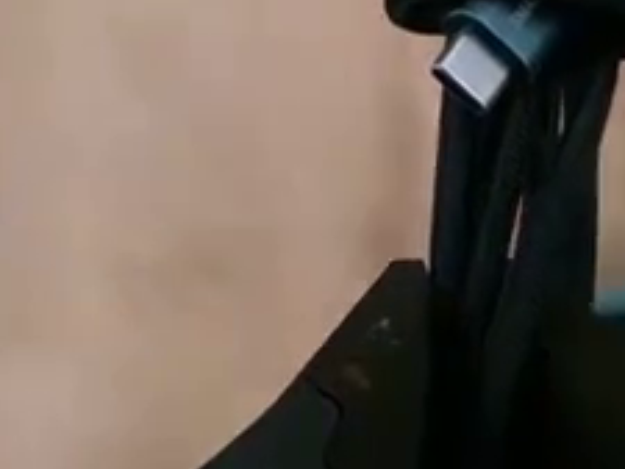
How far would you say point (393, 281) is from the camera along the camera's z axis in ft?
0.313

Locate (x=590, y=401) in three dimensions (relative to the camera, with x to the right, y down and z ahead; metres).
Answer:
(0.021, 0.013, 0.069)

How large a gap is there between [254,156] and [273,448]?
0.335 meters

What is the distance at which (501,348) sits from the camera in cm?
8.5

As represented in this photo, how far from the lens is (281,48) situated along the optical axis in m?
0.386

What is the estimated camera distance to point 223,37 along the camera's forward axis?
0.387 m

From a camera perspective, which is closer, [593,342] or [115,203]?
[593,342]

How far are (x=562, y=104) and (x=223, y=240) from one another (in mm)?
316

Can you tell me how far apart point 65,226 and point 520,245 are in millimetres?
341

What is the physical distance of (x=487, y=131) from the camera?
0.093m

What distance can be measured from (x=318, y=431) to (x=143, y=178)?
0.344 m

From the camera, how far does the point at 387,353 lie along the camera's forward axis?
7.8 centimetres

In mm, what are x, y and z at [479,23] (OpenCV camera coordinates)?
(17, -22, 90)

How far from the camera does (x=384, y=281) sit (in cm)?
9.6

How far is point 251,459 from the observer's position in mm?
62

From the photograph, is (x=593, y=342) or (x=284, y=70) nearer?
(x=593, y=342)

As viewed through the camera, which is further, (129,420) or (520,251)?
(129,420)

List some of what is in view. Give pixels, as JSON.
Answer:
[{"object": "black cable", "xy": [501, 29]}]
